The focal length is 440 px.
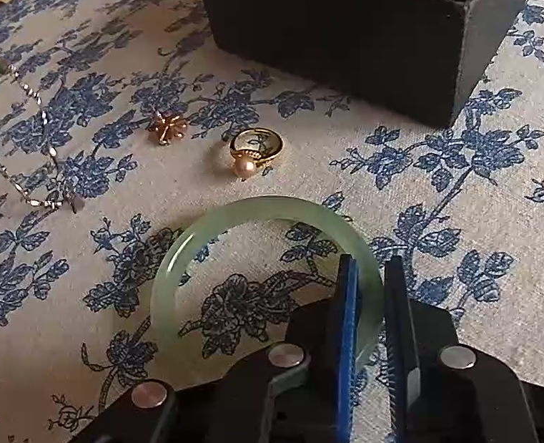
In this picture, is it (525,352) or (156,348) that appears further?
(156,348)

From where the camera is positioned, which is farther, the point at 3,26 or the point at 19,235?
the point at 3,26

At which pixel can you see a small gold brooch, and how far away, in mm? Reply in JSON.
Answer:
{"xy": [168, 128], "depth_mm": 181}

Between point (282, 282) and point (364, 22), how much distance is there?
0.09m

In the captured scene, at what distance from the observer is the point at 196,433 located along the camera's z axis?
0.249 feet

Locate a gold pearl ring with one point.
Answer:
[254, 148]

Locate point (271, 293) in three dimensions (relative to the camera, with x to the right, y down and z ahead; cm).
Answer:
(-0.1, 2.2, 13.7)

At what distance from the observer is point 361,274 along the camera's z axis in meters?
0.13

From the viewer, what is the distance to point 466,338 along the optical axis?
115 millimetres

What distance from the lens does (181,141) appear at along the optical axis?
181mm

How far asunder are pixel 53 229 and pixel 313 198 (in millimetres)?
110

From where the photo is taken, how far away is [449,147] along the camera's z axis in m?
0.15

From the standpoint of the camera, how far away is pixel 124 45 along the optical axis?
0.774 feet

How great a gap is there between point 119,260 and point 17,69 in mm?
194

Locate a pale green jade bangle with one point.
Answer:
(199,238)

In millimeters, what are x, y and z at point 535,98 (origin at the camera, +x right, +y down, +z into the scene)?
(109, -50, 156)

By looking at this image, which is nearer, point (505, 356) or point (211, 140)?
point (505, 356)

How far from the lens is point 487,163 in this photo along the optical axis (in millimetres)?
144

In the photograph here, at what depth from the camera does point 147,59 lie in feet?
0.72

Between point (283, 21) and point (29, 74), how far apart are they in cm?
18.5
